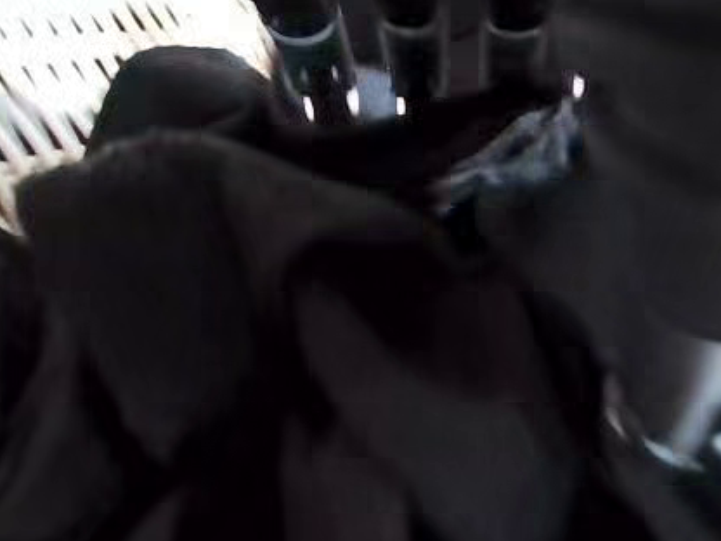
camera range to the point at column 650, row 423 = 85 millimetres
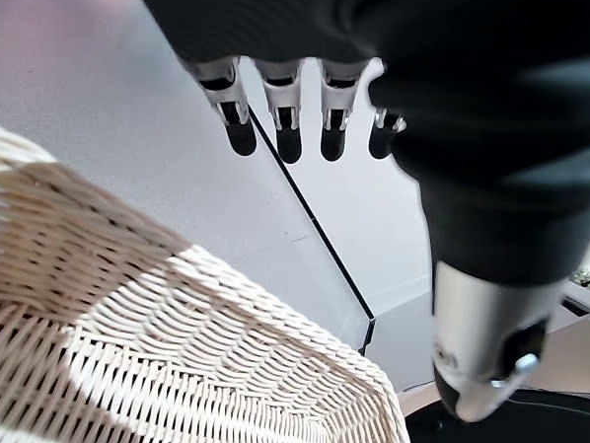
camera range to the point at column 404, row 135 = 62 millimetres
